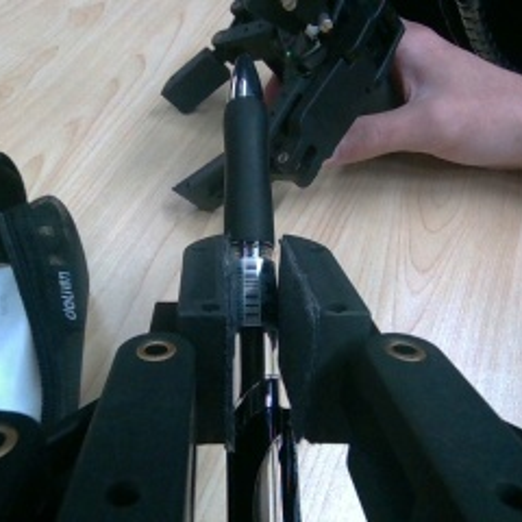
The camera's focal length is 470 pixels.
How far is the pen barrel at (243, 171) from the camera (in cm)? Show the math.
Actual size ≈ 1.0 cm
Endpoints: (227, 171), (268, 171)
Size in the image = 268 − 227 = 41 px
Depth = focal length × actual size ÷ size in the image = 470 × 1.0 ÷ 41 = 11.5 cm
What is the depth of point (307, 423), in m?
0.082
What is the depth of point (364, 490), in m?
0.071
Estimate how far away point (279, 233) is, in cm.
25.7
